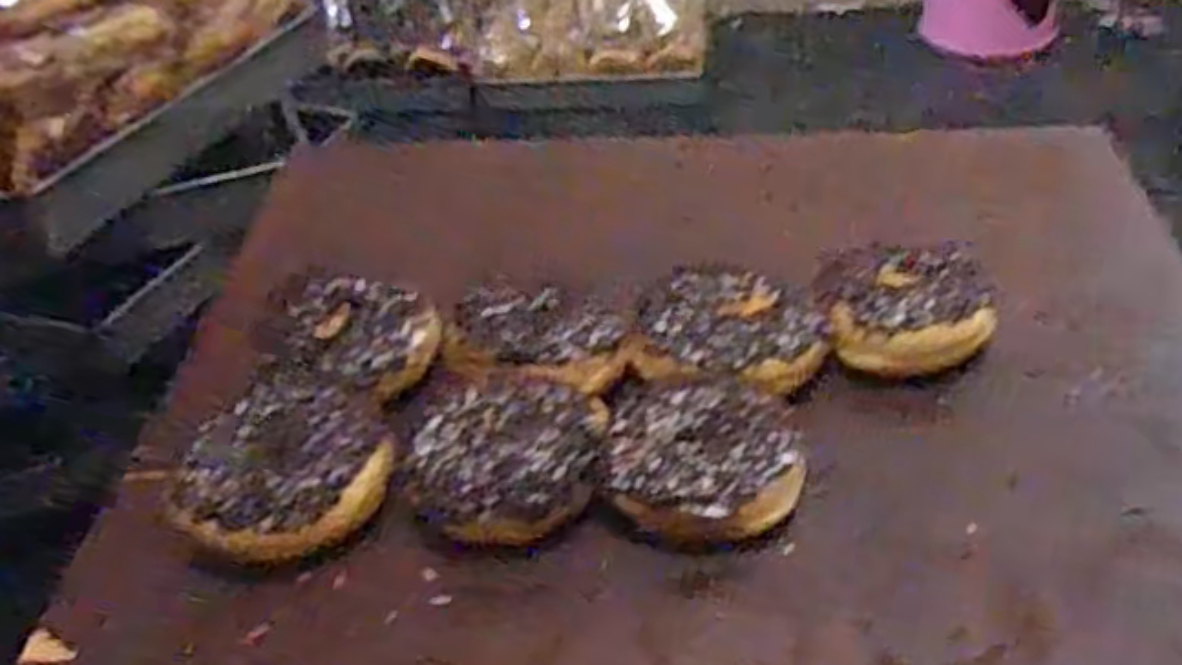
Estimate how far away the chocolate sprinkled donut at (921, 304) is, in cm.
58.0
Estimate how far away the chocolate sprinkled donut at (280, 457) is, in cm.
49.0
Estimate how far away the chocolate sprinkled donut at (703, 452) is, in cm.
49.2
